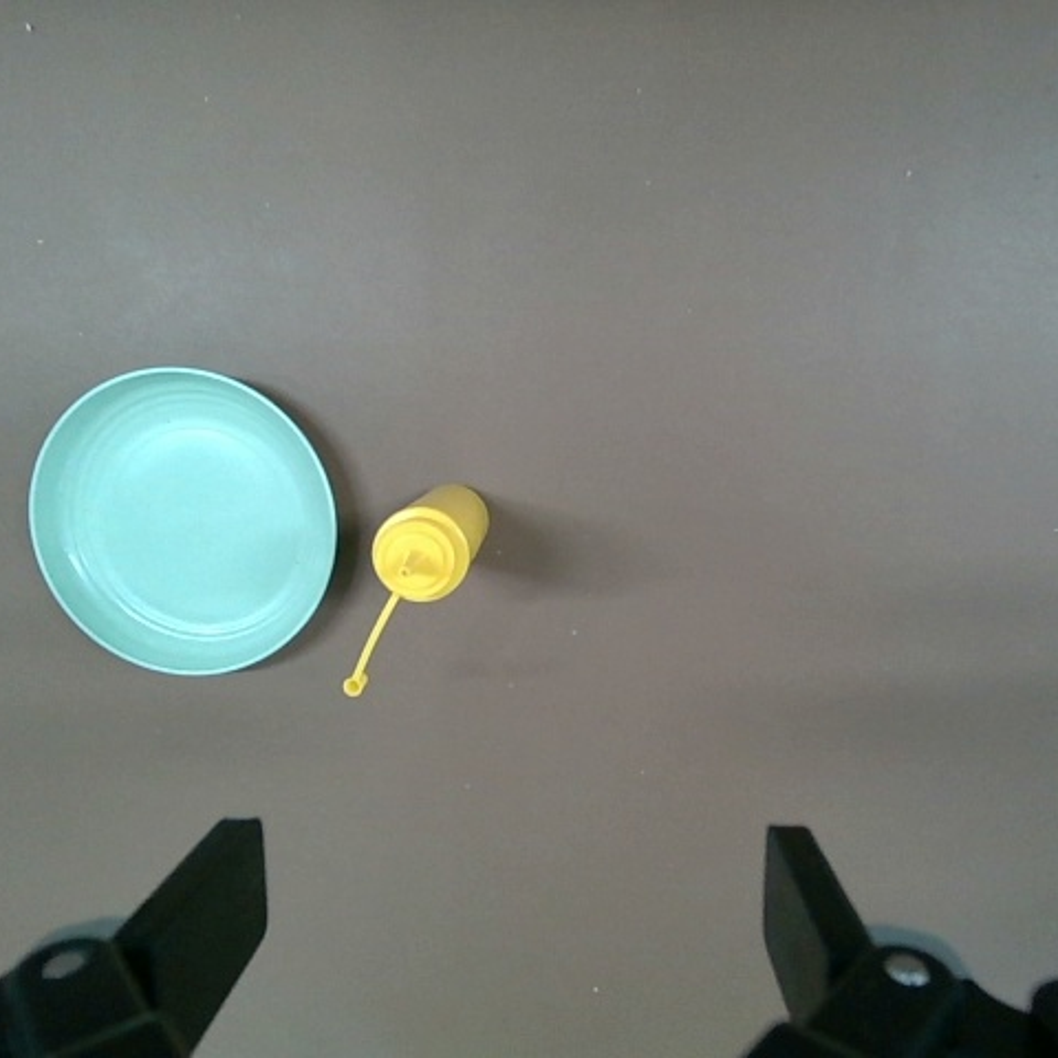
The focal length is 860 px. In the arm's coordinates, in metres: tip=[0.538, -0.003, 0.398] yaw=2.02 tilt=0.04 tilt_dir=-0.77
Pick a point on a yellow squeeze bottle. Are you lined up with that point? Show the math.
Yellow squeeze bottle: pixel (428, 541)
Going straight down, the gripper lands at: (578, 544)
Gap right in the picture ≈ -0.067 m
Gap up in the picture ≈ 0.025 m
Picture right, in the arm's axes = (cos(yaw), sin(yaw)) = (cos(2.02), sin(2.02)) = (-0.434, 0.901)
Picture up, in the arm's axes = (-sin(yaw), cos(yaw)) = (-0.901, -0.434)
Move = gap right × picture right + gap up × picture up = -0.067 × (-0.434, 0.901) + 0.025 × (-0.901, -0.434) = (0.007, -0.071) m
Target = tip + move = (0.538, -0.003) + (0.007, -0.071) = (0.545, -0.074) m
Length of the move = √(0.007² + (-0.071)²) = 0.071 m
Lined up (within 0.02 m)? 0.071 ≥ 0.02, so no
